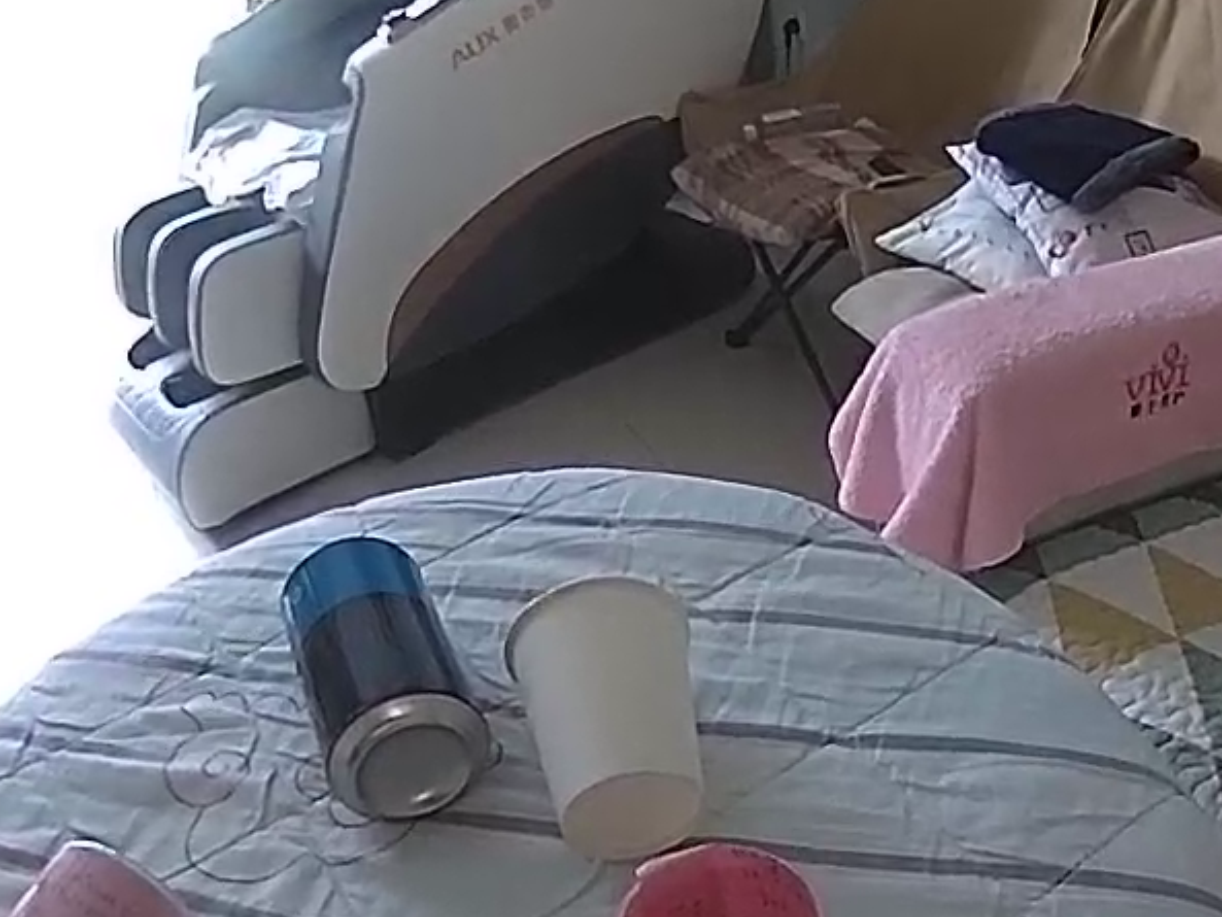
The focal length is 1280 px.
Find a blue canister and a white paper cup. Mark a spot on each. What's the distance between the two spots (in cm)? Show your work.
Blue canister: pixel (396, 718), depth ≈ 45.4 cm
White paper cup: pixel (590, 652), depth ≈ 46.6 cm
Gap in the image plane ≈ 7.5 cm
Depth gap = 46.6 − 45.4 = 1.2 cm
Total distance = √(gap in the image plane² + depth gap²) = √(7.5² + 1.2²) = 7.6 cm
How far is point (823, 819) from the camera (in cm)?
47.2
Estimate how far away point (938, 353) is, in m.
1.055
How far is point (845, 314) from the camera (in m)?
1.582
